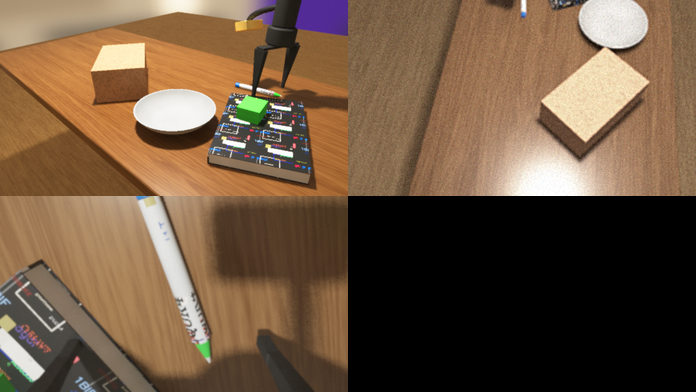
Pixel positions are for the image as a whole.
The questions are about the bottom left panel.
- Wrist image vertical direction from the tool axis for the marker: up
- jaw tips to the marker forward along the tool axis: 0.7 cm
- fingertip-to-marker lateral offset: right: 0.2 cm
